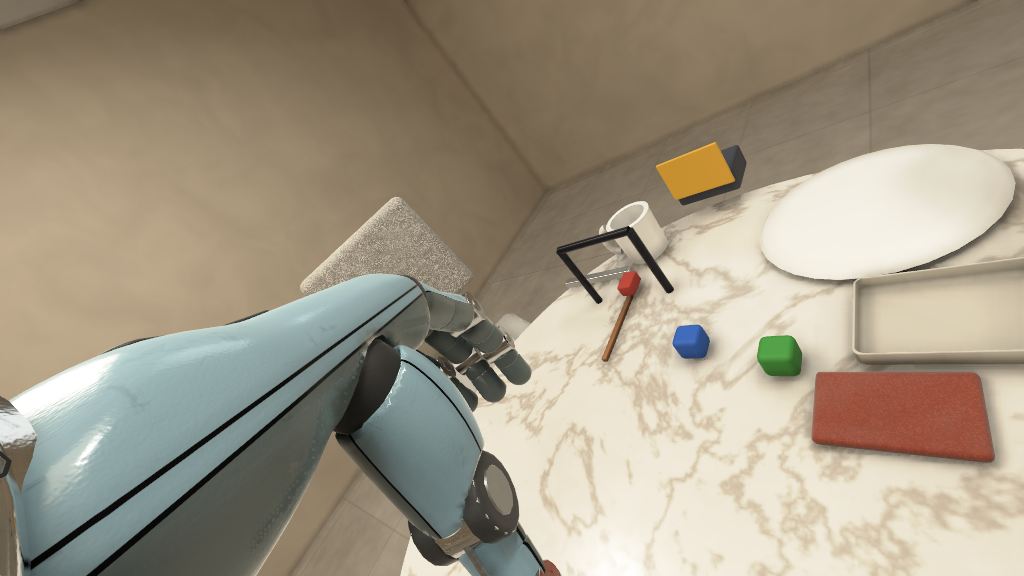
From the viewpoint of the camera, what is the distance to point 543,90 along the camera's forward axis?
3407 mm

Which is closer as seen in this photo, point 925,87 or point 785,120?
point 925,87

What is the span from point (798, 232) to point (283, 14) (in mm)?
3313

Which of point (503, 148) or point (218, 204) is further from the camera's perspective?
point (503, 148)

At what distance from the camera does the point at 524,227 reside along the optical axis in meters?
3.871

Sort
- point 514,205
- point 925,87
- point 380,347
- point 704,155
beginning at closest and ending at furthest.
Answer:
point 380,347 < point 704,155 < point 925,87 < point 514,205

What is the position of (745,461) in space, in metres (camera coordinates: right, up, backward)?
(0.267, -0.198, -0.479)

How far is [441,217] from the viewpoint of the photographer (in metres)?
3.311

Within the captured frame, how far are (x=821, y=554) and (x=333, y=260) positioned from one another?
1.372m

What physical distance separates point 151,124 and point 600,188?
2856mm

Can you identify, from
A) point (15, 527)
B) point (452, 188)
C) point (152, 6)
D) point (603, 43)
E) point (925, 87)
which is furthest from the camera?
point (452, 188)

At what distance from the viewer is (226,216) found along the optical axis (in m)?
2.358

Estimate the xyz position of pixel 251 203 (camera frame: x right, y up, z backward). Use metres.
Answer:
(-1.523, 0.494, -2.450)

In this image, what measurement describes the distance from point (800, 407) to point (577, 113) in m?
3.334

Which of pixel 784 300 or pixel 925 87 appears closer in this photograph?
pixel 784 300

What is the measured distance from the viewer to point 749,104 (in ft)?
9.070

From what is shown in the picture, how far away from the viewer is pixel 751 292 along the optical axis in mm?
645

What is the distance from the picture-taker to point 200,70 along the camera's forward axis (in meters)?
2.379

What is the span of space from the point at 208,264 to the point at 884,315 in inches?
107.97

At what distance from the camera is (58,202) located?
6.337ft

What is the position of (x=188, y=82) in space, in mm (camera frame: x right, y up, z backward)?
(-1801, 1144, -2333)

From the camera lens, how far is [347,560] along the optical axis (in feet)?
6.842

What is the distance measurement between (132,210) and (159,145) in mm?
381
